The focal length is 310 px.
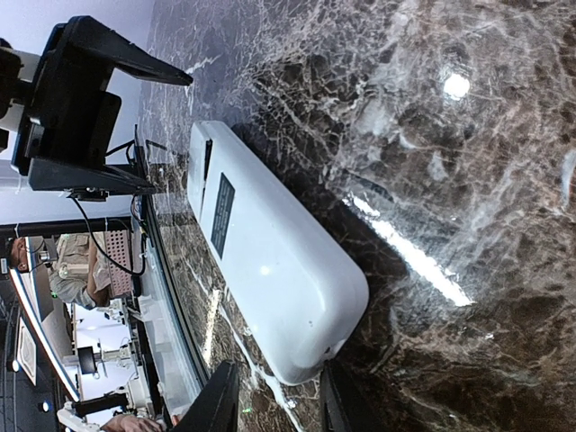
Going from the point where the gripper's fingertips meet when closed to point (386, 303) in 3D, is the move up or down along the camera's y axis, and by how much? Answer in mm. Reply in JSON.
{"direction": "up", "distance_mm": 28}

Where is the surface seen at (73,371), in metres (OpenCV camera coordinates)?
(-2.426, 1.820, 2.757)

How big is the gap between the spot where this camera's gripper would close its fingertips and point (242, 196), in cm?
6.4

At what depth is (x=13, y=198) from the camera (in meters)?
0.61

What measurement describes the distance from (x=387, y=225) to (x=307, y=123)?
4.8cm

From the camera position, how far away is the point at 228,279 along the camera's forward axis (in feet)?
0.42

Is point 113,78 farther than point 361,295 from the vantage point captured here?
Yes

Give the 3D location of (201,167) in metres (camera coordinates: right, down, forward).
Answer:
(-0.040, -0.025, 0.154)

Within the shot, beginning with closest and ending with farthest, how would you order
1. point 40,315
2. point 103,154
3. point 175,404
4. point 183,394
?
1. point 103,154
2. point 183,394
3. point 175,404
4. point 40,315

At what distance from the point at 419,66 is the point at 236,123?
11.2 cm

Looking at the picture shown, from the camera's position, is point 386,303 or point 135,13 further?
point 135,13

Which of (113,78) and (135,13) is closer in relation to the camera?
(135,13)

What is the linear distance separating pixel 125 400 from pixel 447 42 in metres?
1.18

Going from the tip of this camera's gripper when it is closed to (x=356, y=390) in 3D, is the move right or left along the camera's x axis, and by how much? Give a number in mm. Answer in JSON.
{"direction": "right", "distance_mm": 20}

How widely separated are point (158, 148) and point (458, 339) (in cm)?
39.5

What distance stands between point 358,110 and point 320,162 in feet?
0.08

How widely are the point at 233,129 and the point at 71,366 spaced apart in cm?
394.5

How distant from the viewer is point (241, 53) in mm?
149

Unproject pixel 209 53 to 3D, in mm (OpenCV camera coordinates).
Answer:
(-50, -117, 196)

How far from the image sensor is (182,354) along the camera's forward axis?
1.061 feet

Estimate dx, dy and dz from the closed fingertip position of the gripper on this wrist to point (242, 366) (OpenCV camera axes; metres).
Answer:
(-0.023, 0.041, 0.082)

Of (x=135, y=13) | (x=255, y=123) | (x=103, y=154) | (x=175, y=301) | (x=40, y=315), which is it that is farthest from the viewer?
(x=40, y=315)

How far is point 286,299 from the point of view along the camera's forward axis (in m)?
0.09

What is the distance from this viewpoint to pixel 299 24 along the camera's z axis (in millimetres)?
105

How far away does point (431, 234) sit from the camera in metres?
0.07

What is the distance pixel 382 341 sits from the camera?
8.2 cm

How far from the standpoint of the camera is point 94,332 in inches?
129.51
